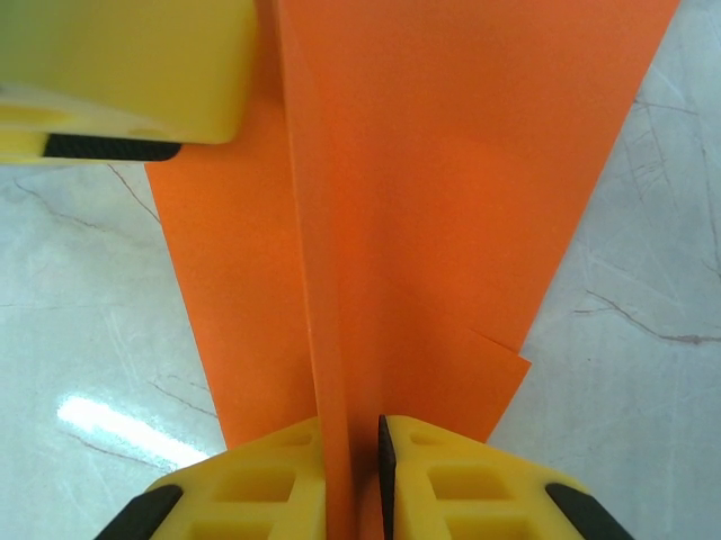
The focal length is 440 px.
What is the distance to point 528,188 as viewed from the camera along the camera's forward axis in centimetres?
9.5

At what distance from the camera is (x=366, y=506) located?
0.293ft

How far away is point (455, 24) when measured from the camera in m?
0.099

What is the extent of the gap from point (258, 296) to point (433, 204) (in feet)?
0.141

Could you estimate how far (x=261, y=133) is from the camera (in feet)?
0.331

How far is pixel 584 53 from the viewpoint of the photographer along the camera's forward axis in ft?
0.317

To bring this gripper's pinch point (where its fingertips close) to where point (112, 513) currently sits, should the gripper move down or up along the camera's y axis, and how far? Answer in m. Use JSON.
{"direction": "down", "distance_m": 0.018}

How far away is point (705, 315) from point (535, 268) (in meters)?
0.037

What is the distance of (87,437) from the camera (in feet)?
0.322

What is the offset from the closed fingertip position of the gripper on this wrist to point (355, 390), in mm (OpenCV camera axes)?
(-1, -10, 0)

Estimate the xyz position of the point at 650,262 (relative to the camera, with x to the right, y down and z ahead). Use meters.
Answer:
(0.064, -0.002, 0.094)

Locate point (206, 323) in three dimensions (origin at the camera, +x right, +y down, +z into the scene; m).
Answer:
(-0.033, 0.011, 0.098)

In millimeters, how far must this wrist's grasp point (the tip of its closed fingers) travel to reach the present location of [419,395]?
15

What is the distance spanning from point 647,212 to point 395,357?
0.207ft

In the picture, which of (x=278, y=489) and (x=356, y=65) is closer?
(x=278, y=489)

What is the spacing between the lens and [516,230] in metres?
0.095

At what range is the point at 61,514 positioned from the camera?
0.097 m

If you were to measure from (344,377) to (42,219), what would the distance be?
8.0 cm

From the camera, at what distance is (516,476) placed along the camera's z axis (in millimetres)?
65

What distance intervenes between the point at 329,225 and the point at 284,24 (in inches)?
1.93

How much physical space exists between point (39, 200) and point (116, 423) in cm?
5.5

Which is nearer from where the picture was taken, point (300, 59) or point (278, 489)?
point (278, 489)

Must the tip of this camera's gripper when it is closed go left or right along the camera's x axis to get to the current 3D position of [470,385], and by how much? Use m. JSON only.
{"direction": "right", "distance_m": 0.023}

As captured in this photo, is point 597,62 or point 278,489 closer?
point 278,489

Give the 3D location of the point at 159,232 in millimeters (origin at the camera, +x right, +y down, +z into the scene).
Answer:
(-45, -9, 101)
